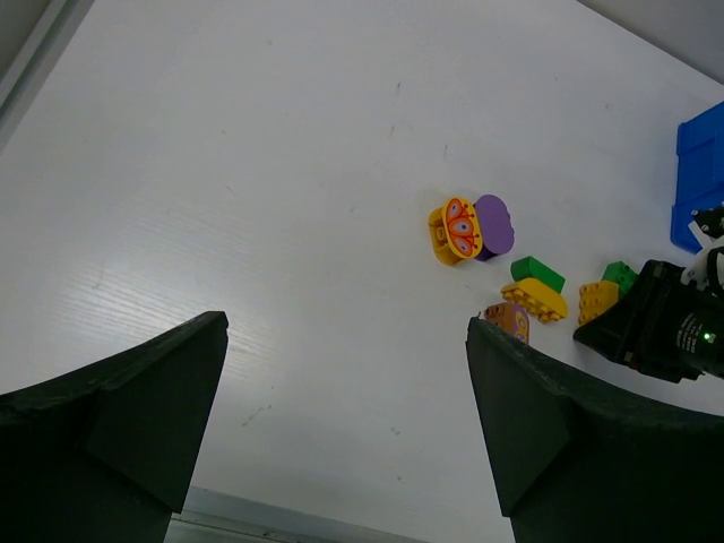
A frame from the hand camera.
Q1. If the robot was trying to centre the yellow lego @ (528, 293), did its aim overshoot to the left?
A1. yes

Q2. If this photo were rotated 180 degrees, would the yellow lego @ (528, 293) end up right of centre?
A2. no

